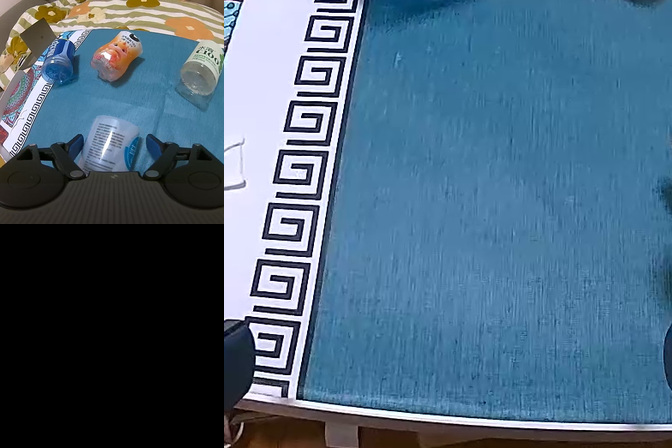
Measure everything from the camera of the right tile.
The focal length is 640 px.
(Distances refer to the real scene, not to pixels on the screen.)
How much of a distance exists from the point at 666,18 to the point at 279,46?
199 mm

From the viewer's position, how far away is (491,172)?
0.272 meters

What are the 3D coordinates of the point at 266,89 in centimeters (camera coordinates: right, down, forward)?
(-8.5, -6.2, 28.5)

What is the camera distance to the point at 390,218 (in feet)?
0.864

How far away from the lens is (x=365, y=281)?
0.252 meters

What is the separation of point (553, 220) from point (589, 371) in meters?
0.065

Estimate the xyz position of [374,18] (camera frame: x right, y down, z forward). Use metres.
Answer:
(-0.037, -0.101, 0.303)

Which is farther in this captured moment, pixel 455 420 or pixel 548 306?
pixel 548 306

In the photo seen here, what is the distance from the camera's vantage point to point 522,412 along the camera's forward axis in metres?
0.233

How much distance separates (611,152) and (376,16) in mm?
132

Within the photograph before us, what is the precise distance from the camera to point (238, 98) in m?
0.283

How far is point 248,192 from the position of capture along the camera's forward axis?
0.870ft

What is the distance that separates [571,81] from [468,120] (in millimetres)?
55

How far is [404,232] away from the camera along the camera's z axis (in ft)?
0.855

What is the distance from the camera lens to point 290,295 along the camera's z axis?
24.8cm

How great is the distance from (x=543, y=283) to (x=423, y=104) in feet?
0.320

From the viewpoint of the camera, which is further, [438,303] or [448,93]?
[448,93]

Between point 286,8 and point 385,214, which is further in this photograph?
point 286,8

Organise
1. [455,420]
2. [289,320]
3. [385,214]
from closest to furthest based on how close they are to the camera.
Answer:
[455,420], [289,320], [385,214]

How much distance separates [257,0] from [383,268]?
0.159m

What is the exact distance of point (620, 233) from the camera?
0.865 feet

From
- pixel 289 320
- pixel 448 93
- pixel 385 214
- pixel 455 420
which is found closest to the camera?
pixel 455 420

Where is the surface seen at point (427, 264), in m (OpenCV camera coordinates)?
(-0.008, 0.016, 0.256)
